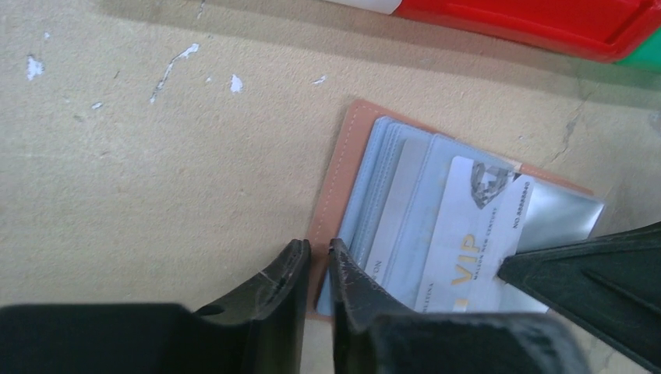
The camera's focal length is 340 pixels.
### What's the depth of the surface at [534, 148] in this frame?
0.189 m

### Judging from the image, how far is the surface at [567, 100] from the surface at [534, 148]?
0.036 m

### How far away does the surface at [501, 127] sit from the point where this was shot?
0.182 m

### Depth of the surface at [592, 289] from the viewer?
0.154 m

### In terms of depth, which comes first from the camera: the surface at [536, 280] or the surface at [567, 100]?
the surface at [536, 280]

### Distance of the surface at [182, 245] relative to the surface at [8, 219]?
0.061 m

